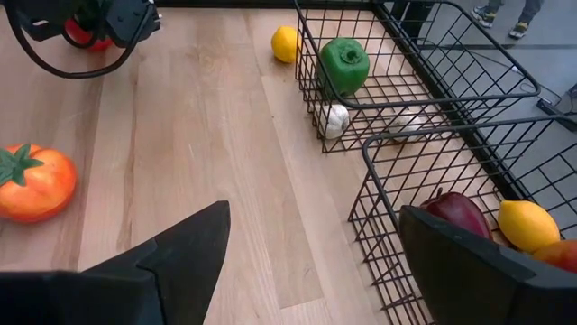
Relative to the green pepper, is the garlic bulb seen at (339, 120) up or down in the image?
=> Down
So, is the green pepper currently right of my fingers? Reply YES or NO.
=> YES
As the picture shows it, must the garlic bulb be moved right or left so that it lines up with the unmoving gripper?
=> Left
